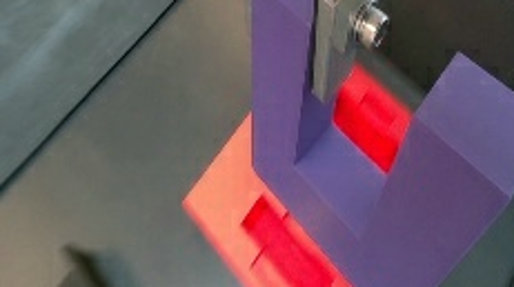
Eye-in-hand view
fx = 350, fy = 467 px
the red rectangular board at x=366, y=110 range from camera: 42 centimeters
